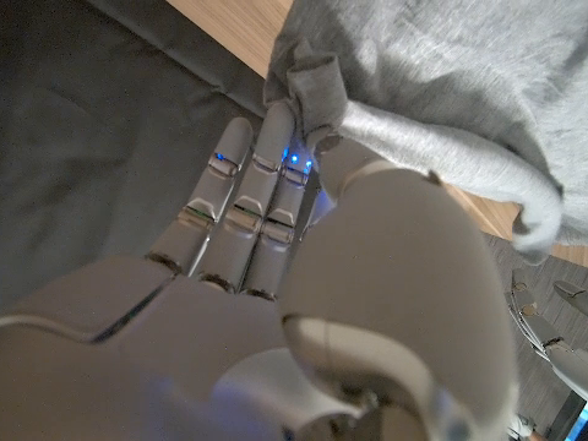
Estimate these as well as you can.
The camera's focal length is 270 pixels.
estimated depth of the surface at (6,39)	254 millimetres.
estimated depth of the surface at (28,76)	268 millimetres.
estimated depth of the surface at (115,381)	47 millimetres.
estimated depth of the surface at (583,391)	275 millimetres.
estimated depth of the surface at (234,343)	59 millimetres.
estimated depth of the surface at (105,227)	338 millimetres.
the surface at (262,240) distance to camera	119 millimetres.
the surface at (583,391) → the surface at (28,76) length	624 millimetres.
